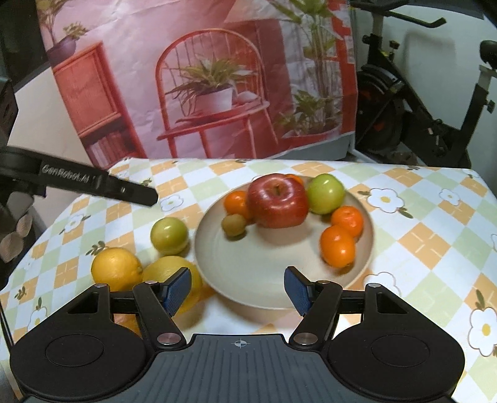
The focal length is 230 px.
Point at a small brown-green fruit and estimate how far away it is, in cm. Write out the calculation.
Location: (234, 225)
Endpoints: (222, 229), (246, 222)
Span in pixels = sqrt((246 - 222)^2 + (229 - 222)^2) = 25 px
Actual span: about 2.9 cm
Depth = focal length * actual span / span in pixels = 230 * 2.9 / 25 = 26.7 cm
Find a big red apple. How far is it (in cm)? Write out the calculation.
Location: (278, 201)
Endpoints: (246, 204), (307, 197)
Span in pixels = sqrt((307 - 246)^2 + (204 - 197)^2) = 61 px
Actual span: about 6.5 cm
Depth = focal length * actual span / span in pixels = 230 * 6.5 / 61 = 24.5 cm
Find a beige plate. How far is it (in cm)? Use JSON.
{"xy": [264, 273], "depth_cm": 23.1}
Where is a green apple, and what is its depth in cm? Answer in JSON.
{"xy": [326, 194], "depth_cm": 24.9}
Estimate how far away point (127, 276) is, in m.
0.22
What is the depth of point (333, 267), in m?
0.21
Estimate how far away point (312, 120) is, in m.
0.98
